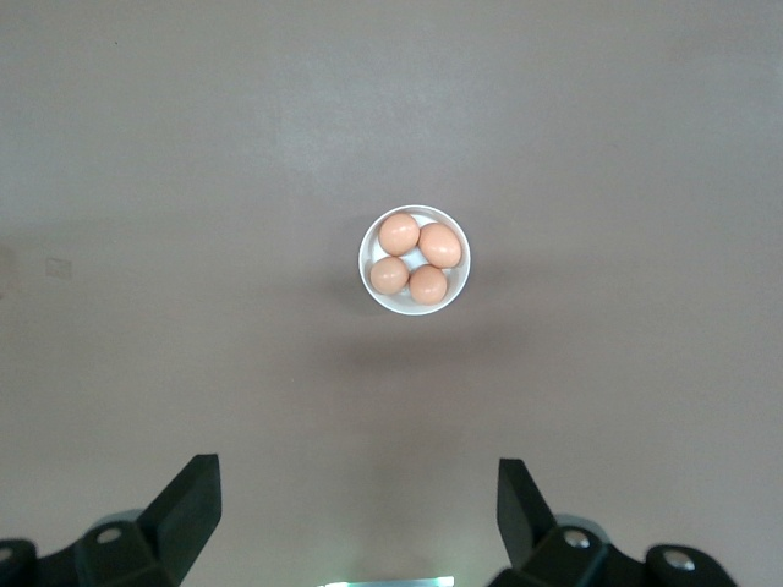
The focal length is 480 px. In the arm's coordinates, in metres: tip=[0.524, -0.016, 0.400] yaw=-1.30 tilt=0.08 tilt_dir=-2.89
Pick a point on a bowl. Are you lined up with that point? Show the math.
Bowl: at (400, 302)
Spot straight below the gripper: (381, 286)
Gap right in the picture ≈ 0.020 m
Gap up in the picture ≈ -0.021 m
Picture right, in the arm's axes = (cos(yaw), sin(yaw)) = (cos(-1.30), sin(-1.30)) = (0.267, -0.964)
Picture up, in the arm's axes = (-sin(yaw), cos(yaw)) = (0.964, 0.267)
Move = gap right · picture right + gap up · picture up = 0.020 · (0.267, -0.964) + (-0.021) · (0.964, 0.267) = (-0.015, -0.025) m
New position = tip + move = (0.524, -0.016) + (-0.015, -0.025) = (0.509, -0.041) m
Distance to move = √((-0.015)² + (-0.025)²) = 0.029 m
Lined up (within 0.02 m)? 0.029 ≥ 0.02, so no
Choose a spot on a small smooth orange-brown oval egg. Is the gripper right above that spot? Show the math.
Small smooth orange-brown oval egg: at (398, 235)
Spot straight below the gripper: (381, 286)
Gap right in the picture ≈ 0.018 m
Gap up in the picture ≈ 0.053 m
Picture right, in the arm's axes = (cos(yaw), sin(yaw)) = (cos(-1.30), sin(-1.30)) = (0.267, -0.964)
Picture up, in the arm's axes = (-sin(yaw), cos(yaw)) = (0.964, 0.267)
Move = gap right · picture right + gap up · picture up = 0.018 · (0.267, -0.964) + 0.053 · (0.964, 0.267) = (0.056, -0.003) m
New position = tip + move = (0.524, -0.016) + (0.056, -0.003) = (0.580, -0.019) m
Distance to move = √(0.056² + (-0.003)²) = 0.056 m
Lined up (within 0.02 m)? 0.056 ≥ 0.02, so no
